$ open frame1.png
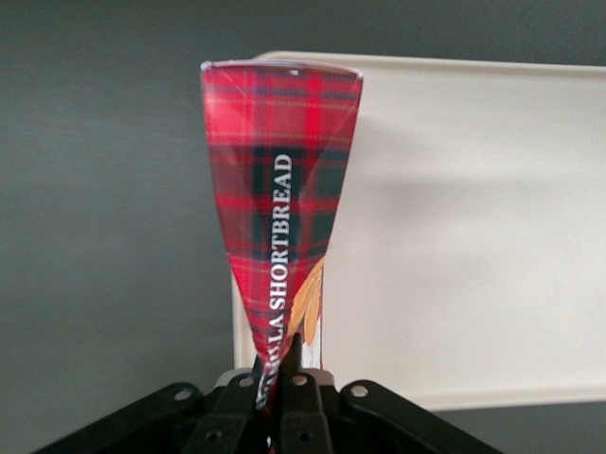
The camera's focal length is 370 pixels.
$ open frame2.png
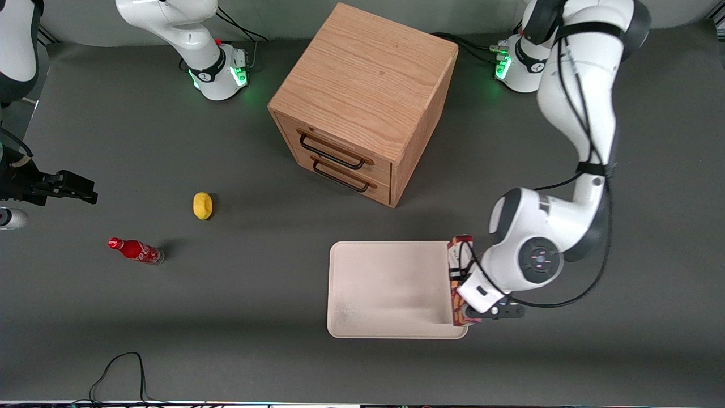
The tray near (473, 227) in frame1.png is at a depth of 27.6 centimetres.
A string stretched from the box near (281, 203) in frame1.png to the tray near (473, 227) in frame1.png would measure 22.1 centimetres.
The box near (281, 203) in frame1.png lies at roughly 10.0 centimetres from the camera.
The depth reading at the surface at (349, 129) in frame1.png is 10.2 centimetres.
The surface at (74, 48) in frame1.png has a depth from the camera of 22.4 centimetres.
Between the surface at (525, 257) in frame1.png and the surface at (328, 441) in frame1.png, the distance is 26.5 centimetres.
